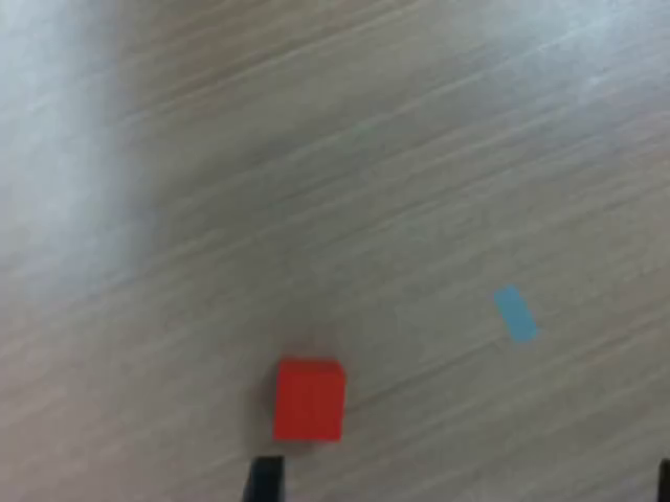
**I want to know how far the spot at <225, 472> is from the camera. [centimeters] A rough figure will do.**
about 26 centimeters

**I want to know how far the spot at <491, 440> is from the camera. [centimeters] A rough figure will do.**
about 27 centimeters

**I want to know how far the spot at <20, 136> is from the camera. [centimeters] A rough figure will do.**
about 25 centimeters

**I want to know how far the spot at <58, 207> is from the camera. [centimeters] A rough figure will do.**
about 26 centimeters

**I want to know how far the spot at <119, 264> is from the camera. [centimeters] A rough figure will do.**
about 26 centimeters

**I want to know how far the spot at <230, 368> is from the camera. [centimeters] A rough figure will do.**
about 26 centimeters

